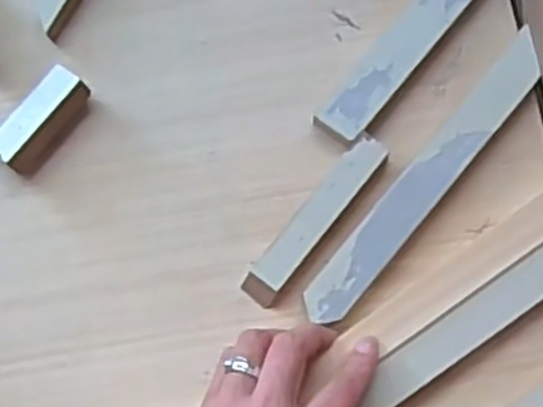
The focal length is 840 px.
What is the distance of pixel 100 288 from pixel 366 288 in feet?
0.574

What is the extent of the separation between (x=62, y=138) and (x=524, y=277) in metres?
0.318

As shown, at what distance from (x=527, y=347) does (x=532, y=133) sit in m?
0.143

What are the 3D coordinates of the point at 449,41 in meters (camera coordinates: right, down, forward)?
(0.123, -0.112, 0.592)

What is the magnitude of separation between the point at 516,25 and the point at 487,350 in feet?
0.727

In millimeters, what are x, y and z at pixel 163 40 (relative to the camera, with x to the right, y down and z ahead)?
(-77, -115, 596)

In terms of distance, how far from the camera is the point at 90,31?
1.946 ft

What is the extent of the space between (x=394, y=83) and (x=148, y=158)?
17.4 centimetres

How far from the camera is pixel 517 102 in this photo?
560mm

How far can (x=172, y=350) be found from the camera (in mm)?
541

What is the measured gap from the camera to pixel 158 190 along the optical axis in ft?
1.877

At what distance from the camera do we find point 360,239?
1.776ft

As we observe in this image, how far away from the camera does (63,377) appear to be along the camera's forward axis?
0.539 metres

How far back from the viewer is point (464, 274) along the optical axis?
538 millimetres

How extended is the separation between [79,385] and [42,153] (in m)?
0.158

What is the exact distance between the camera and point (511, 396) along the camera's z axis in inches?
20.92

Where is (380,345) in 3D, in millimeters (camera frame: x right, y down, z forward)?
(68, 89, 525)

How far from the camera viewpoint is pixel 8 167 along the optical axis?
564mm
